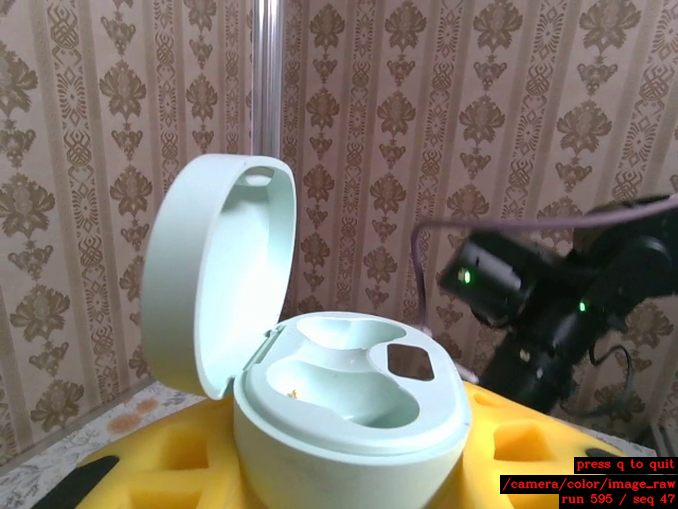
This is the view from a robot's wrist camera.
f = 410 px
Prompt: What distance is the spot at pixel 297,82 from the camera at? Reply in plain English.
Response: About 762 mm.

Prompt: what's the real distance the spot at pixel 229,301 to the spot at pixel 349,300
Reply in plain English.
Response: Around 743 mm, point to point.

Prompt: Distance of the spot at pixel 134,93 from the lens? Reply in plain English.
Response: Its depth is about 563 mm.

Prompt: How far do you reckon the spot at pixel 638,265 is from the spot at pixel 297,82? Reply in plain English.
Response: Roughly 655 mm.

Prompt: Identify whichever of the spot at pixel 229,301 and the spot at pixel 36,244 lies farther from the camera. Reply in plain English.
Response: The spot at pixel 36,244, by depth.

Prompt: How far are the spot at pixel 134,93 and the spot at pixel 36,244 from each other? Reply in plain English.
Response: 235 mm

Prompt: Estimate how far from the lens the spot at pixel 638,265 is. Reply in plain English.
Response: 268 mm from the camera.

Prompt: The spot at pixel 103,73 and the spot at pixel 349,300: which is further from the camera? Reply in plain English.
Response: The spot at pixel 349,300 sits farther back.

